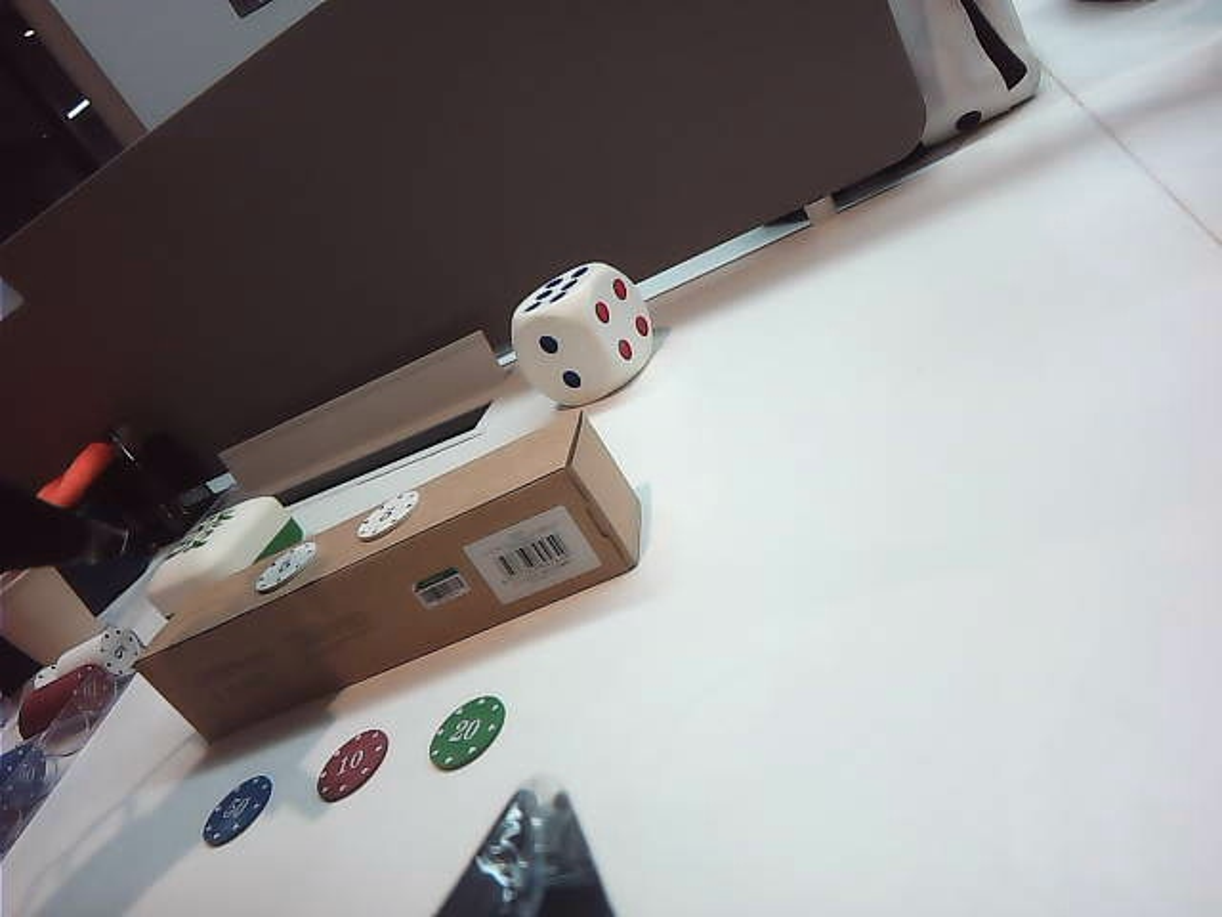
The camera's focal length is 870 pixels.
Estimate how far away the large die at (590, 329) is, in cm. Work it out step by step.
Physical span ≈ 10.8 cm
Opposite edges: (521, 371), (641, 299)
Apparent span = sqrt((641 - 521)^2 + (371 - 299)^2) = 140 px
Depth = focal length * physical span / apparent span = 870 * 10.8 / 140 = 67.1 cm
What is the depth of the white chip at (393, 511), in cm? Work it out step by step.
Physical span ≈ 3.8 cm
Opposite edges: (359, 538), (415, 494)
Apparent span = sqrt((415 - 359)^2 + (538 - 494)^2) = 71 px
Depth = focal length * physical span / apparent span = 870 * 3.8 / 71 = 46.6 cm
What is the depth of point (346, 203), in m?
0.800
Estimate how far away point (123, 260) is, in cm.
87.4
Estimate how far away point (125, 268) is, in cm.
87.8
